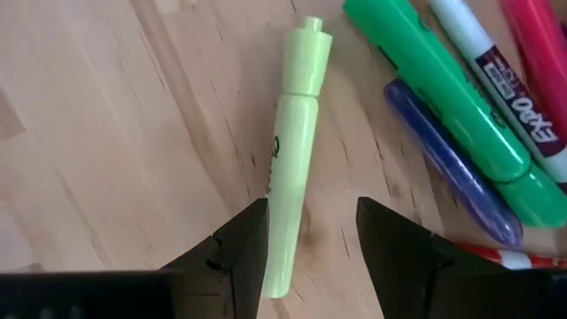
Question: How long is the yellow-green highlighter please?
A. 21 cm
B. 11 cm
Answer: B

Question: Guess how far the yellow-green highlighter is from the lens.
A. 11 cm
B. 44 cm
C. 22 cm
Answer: A

